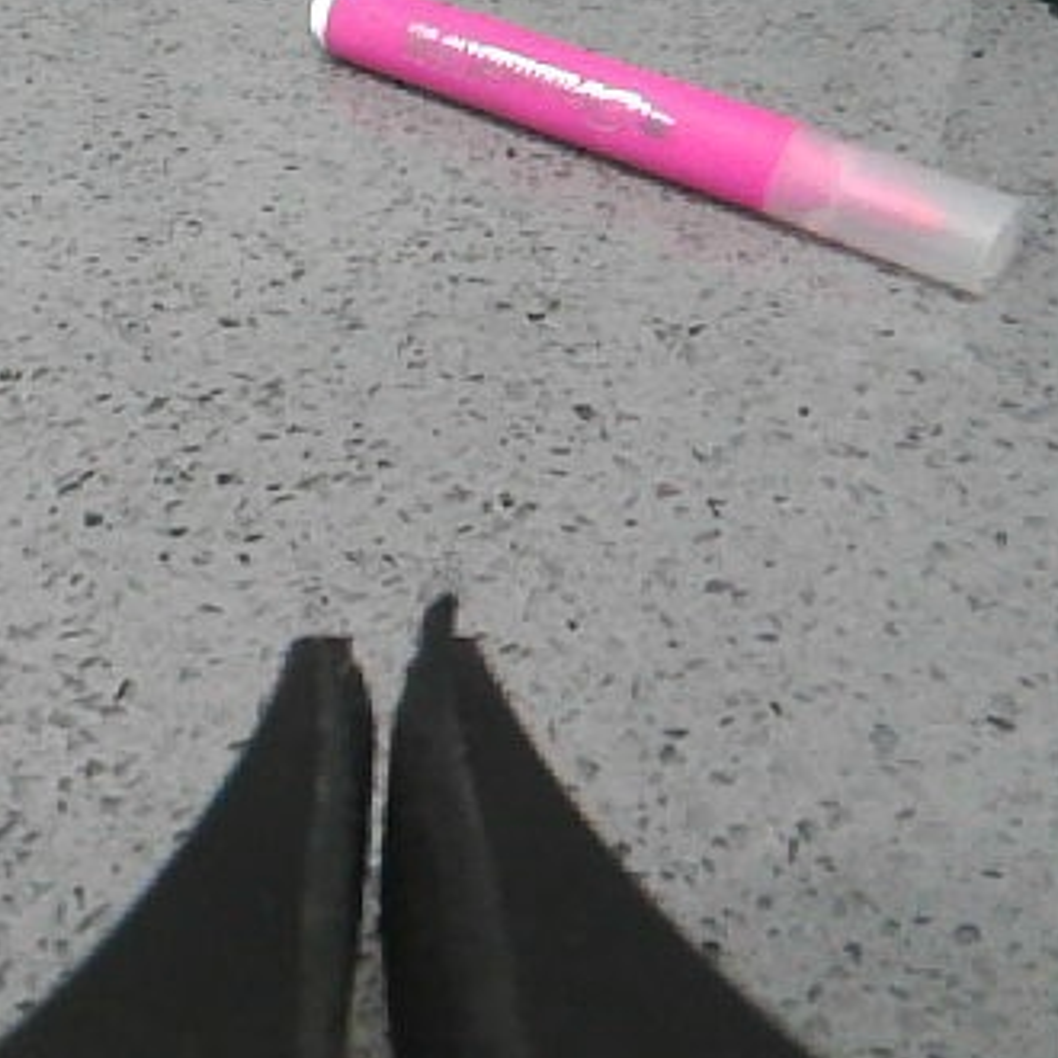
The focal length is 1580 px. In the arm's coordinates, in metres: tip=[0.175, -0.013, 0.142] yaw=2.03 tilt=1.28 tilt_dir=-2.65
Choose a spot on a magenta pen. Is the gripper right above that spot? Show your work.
Magenta pen: at (655, 126)
Where the gripper would land: (404, 1047)
Offset right in the picture ≈ 0.043 m
Offset up in the picture ≈ 0.150 m
Picture right, in the arm's axes = (cos(yaw), sin(yaw)) = (cos(2.03), sin(2.03)) = (-0.443, 0.896)
Picture up, in the arm's axes = (-sin(yaw), cos(yaw)) = (-0.896, -0.443)
Move = offset right × picture right + offset up × picture up = 0.043 × (-0.443, 0.896) + 0.150 × (-0.896, -0.443) = (-0.153, -0.028) m
Target = tip + move = (0.175, -0.013) + (-0.153, -0.028) = (0.022, -0.041) m
Distance to move = √((-0.153)² + (-0.028)²) = 0.156 m
Lined up (within 0.02 m)? 0.156 ≥ 0.02, so no
